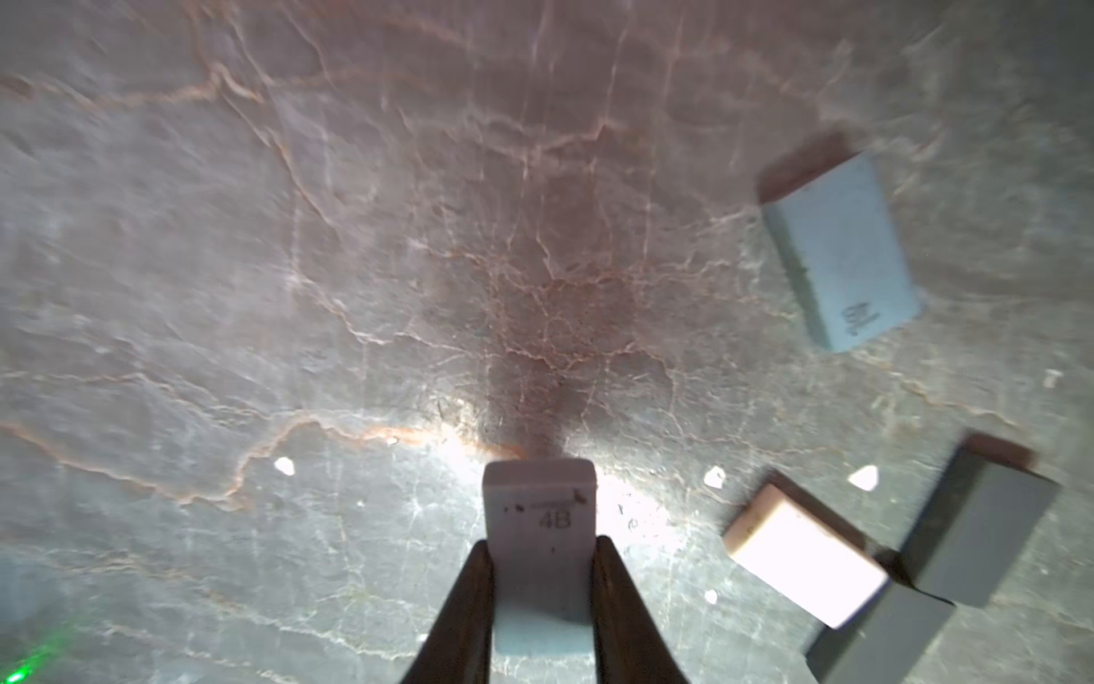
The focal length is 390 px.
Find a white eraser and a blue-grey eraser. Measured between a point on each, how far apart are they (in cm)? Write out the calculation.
White eraser: at (776, 540), depth: about 11.9 cm
Blue-grey eraser: at (829, 224), depth: about 10.0 cm
Offset in the image plane: about 8.7 cm
Depth offset = 11.9 - 10.0 = 1.9 cm
Distance = sqrt(offset in the image plane^2 + depth offset^2) = sqrt(8.7^2 + 1.9^2) = 8.9 cm
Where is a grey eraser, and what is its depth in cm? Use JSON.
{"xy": [872, 651], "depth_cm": 12.8}
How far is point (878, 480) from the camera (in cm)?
12.5
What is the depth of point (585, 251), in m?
0.112
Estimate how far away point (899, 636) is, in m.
0.126
